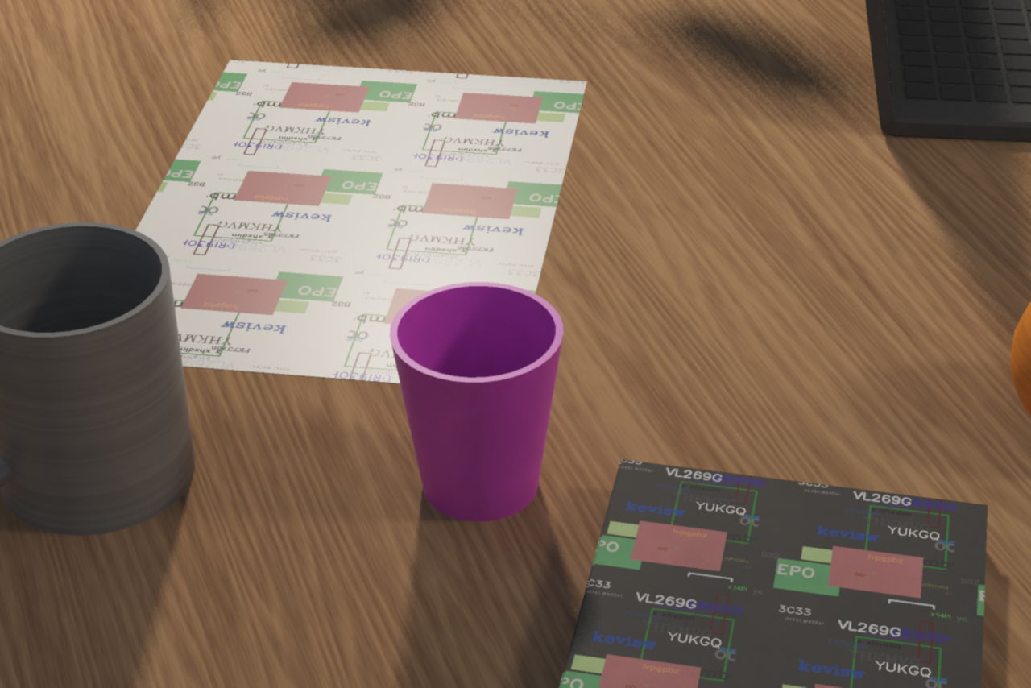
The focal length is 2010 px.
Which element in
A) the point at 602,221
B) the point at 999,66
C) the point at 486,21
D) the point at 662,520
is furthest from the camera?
the point at 486,21

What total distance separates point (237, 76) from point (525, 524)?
428mm

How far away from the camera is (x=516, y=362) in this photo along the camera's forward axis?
85.0 centimetres

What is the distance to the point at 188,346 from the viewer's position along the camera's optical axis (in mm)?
944

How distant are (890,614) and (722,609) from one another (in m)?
0.06

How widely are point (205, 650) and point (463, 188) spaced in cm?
35.4

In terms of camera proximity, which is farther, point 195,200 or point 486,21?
point 486,21

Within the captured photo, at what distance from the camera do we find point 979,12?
46.79 inches

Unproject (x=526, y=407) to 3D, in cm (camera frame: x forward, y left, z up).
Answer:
(80.4, -0.4, -2.5)

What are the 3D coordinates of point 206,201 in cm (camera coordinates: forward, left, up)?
(104.9, 16.1, 7.4)

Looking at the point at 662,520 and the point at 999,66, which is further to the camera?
the point at 999,66

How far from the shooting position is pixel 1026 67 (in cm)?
113.3

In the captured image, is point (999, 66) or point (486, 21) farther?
point (486, 21)

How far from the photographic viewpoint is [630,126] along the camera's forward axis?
110.9cm

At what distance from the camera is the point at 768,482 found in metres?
0.83

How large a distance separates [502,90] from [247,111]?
144 millimetres

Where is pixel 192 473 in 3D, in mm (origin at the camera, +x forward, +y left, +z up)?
(864, 139, -56)

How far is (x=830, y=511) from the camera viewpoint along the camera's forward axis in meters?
0.82

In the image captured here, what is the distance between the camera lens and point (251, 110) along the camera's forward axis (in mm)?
1127

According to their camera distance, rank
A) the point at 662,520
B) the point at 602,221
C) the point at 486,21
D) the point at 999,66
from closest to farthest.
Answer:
the point at 662,520 < the point at 602,221 < the point at 999,66 < the point at 486,21

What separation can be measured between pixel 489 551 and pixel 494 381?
3.18 inches

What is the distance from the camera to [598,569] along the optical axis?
0.79 metres

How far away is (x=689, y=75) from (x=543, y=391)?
40.0 centimetres
